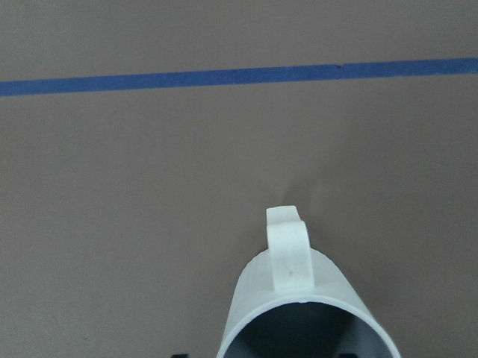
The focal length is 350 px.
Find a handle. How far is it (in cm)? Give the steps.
Location: (287, 236)
Opposite edges: (269, 250), (309, 245)
Size in the image = sqrt((309 - 269)^2 + (250 - 245)^2) = 40 px
Real size ≈ 1.8 cm
Depth = focal length * real size / size in the image = 350 * 1.8 / 40 = 15.8 cm
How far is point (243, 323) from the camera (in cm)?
15.8
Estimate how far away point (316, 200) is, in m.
0.234
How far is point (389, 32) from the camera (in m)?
0.222
